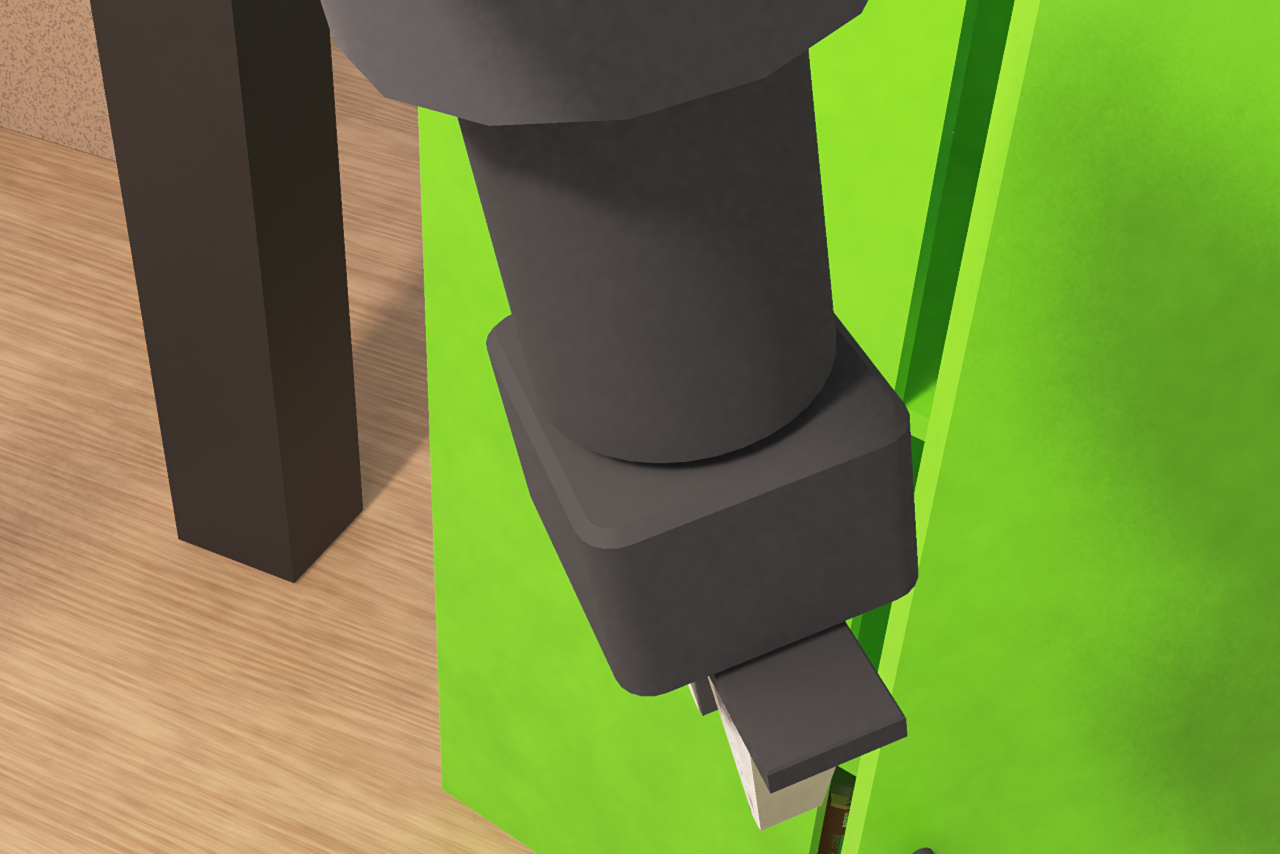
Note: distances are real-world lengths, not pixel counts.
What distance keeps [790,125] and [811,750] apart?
99mm

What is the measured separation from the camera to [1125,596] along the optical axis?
1.949 ft

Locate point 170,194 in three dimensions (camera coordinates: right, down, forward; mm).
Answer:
(-397, -197, 1367)

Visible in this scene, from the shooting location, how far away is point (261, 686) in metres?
1.49

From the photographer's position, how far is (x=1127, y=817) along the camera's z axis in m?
0.68

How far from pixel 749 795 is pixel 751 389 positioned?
0.11 m

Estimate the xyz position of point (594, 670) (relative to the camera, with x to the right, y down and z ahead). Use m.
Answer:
(-0.033, 0.177, 1.177)

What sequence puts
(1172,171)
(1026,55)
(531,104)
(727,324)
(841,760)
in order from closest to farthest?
(531,104), (727,324), (841,760), (1026,55), (1172,171)

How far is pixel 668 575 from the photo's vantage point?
244 millimetres

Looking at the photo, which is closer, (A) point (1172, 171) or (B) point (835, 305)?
(A) point (1172, 171)

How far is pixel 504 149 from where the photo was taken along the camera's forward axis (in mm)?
209

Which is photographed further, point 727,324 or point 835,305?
point 835,305

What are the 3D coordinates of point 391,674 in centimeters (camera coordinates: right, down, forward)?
(-23.2, 23.1, 151.0)

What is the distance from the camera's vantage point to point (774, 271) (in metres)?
0.22

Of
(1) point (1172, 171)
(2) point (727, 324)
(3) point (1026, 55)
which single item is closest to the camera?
(2) point (727, 324)

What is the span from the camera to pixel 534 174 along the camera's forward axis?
0.21 m

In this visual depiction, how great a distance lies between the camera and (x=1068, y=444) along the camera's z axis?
1.767ft

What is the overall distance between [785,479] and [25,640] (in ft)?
4.68

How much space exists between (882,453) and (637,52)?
0.287 feet

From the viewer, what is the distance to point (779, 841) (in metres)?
1.14

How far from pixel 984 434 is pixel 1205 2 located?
0.496 ft

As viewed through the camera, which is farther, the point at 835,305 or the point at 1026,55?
the point at 835,305
